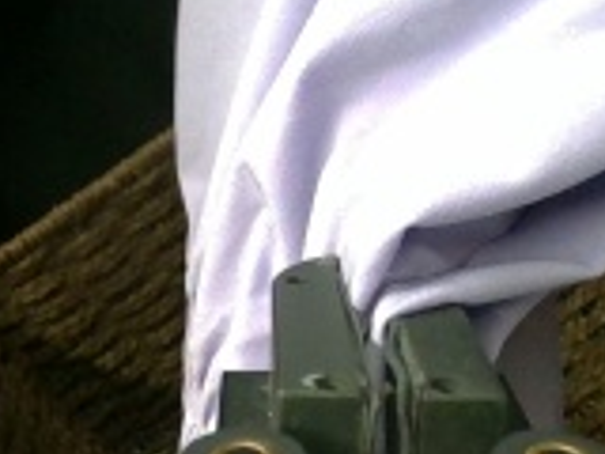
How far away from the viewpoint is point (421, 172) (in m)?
0.099

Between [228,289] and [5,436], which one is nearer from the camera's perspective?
[228,289]

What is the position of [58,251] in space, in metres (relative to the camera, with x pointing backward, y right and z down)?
(-0.292, -0.088, 0.009)

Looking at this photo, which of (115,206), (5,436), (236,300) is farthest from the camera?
(115,206)

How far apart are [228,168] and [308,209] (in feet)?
0.076

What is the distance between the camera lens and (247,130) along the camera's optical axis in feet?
0.453

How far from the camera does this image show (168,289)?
314mm

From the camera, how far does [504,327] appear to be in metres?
0.100

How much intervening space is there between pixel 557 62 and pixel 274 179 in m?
0.050

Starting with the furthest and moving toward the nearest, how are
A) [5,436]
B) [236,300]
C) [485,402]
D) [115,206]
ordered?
1. [115,206]
2. [5,436]
3. [236,300]
4. [485,402]

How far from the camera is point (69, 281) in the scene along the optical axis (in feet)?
0.976

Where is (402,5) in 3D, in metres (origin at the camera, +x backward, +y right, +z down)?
(-0.107, 0.013, -0.028)

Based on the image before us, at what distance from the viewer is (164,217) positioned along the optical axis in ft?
0.987

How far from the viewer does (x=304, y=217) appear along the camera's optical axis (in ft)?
0.430

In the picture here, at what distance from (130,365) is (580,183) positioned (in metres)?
0.253

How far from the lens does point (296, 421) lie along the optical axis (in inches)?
3.10

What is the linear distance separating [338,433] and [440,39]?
0.173 feet

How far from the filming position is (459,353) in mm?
86

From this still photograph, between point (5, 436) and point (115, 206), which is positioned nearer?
point (5, 436)

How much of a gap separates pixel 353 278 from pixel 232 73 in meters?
0.071

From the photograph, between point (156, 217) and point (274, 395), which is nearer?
point (274, 395)

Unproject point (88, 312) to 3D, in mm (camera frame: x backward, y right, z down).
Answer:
(-305, -81, 32)
